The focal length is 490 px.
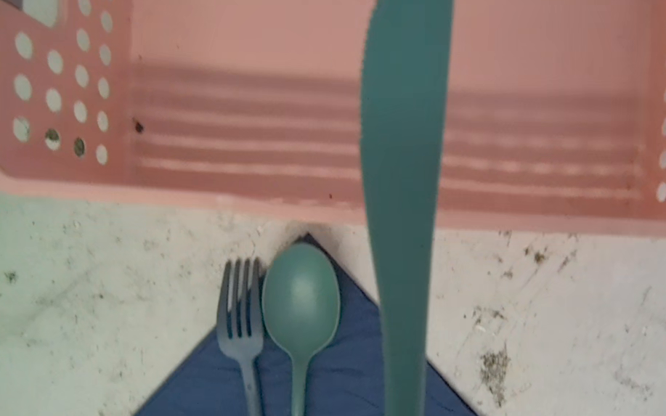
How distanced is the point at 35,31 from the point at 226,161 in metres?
0.09

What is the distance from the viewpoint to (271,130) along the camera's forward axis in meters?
0.26

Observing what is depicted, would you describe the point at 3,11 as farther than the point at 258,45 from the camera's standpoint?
No

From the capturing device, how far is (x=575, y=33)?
9.85 inches

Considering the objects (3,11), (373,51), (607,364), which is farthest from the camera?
(607,364)

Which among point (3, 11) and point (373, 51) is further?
point (3, 11)

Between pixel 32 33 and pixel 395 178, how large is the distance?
18.9 centimetres

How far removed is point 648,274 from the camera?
237mm

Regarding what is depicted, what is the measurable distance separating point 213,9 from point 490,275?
191 mm

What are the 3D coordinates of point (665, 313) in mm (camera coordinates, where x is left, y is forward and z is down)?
(-175, 234, 52)

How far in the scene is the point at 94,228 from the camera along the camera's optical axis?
0.27 meters

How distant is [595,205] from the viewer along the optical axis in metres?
0.24

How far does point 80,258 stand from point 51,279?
18 millimetres

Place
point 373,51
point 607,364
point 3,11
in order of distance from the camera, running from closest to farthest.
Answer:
point 373,51
point 3,11
point 607,364

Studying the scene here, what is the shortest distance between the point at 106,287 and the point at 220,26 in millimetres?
140

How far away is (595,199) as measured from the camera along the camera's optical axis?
0.793 feet

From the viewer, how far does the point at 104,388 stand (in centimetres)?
26.6

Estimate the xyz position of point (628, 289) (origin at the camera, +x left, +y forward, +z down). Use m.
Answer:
(-0.156, 0.237, 0.040)

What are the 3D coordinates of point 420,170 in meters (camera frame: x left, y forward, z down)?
(-0.015, 0.082, -0.006)

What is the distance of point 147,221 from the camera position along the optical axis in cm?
27.1

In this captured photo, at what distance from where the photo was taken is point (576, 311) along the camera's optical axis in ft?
0.79

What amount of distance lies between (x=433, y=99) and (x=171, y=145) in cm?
21.2
